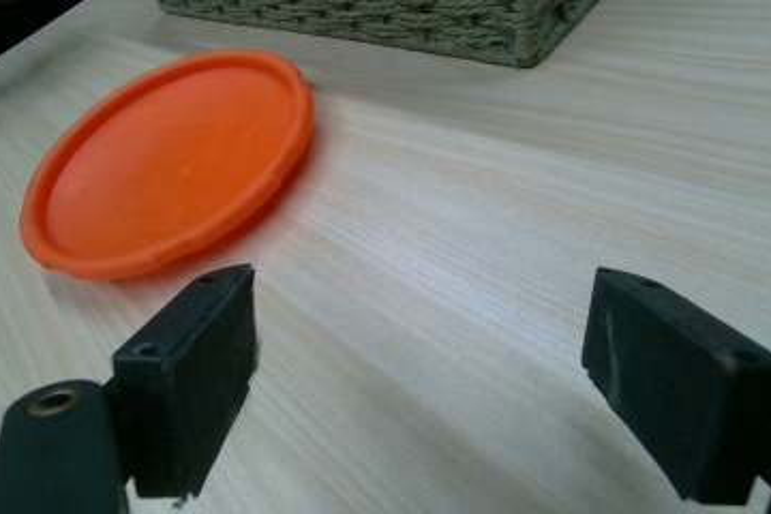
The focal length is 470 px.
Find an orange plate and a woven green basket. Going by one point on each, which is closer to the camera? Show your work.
Orange plate: pixel (176, 155), depth ≈ 24.3 cm
Woven green basket: pixel (506, 33), depth ≈ 19.5 cm
Depths: 19.5 < 24.3
Closer: woven green basket
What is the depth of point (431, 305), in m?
0.147
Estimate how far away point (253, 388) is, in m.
0.150
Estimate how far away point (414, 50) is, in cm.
23.9
